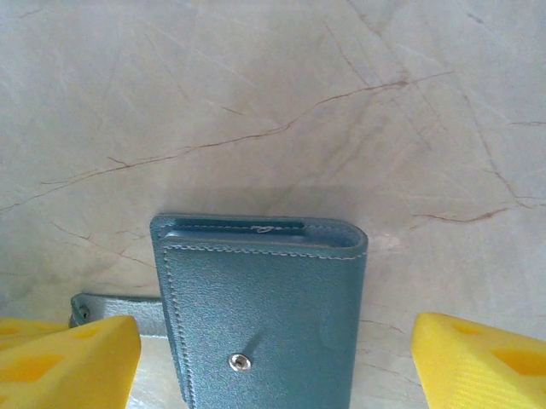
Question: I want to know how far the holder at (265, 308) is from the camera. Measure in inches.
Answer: The holder at (265, 308) sits about 4.6 in away.

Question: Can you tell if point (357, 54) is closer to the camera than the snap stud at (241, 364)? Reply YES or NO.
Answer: YES

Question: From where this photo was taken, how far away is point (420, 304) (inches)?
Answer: Somewhere near 5.1 in.

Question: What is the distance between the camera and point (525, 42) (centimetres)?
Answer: Roughly 9.1 cm.

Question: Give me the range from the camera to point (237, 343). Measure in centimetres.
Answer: That's 12.5 cm.

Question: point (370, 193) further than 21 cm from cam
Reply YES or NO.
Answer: NO

